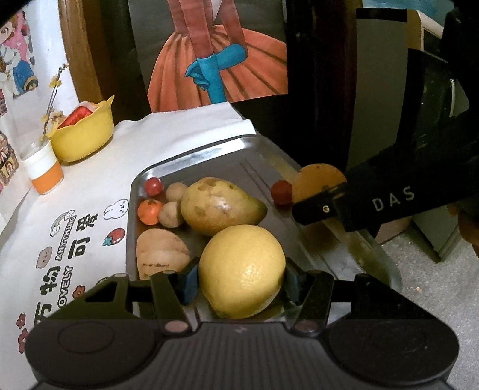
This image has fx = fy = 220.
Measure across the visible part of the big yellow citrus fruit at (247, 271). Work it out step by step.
True size ≈ 5.0 cm
Edges: (198, 271), (284, 271)
Apparent size = 284 − 198 = 86 px
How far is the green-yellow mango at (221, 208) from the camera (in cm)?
18.3
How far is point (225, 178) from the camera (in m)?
0.280
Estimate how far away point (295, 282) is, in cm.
10.9
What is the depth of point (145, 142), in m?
0.427
